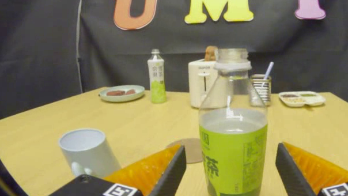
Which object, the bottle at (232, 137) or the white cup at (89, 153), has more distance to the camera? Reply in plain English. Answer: The white cup sits farther back.
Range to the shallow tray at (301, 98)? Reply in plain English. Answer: Roughly 0.514 metres.
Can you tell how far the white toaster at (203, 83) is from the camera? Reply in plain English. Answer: It's roughly 0.569 metres from the lens.
